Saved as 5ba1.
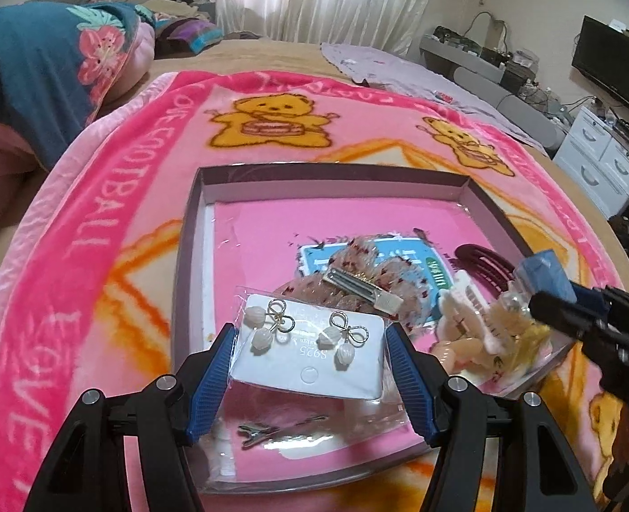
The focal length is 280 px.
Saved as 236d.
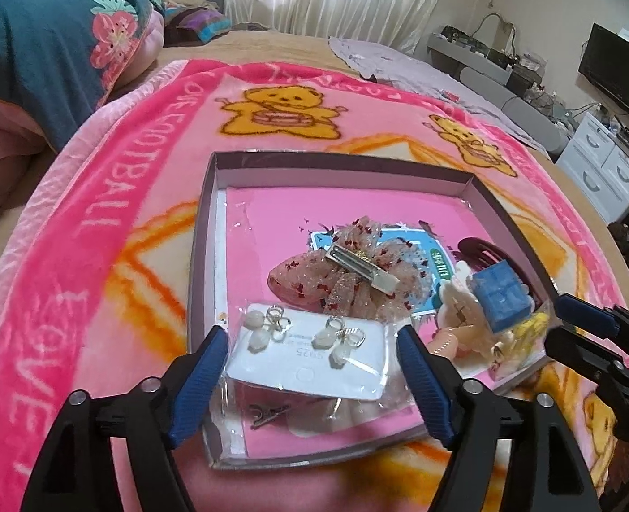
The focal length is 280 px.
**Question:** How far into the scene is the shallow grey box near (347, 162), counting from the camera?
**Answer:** 0.256m

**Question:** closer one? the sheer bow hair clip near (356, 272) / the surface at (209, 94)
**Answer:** The sheer bow hair clip near (356, 272)

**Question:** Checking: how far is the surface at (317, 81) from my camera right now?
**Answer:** 0.475m

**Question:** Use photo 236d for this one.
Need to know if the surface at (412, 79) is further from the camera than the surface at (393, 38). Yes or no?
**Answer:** No

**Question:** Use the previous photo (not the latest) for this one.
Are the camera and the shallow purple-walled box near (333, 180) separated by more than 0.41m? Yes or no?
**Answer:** No

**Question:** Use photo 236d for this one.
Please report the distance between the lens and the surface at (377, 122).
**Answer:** 0.406m

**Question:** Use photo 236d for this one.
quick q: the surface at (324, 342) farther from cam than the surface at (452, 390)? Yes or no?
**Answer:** Yes

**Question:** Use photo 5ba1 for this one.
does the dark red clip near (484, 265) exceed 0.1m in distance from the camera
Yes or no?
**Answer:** Yes

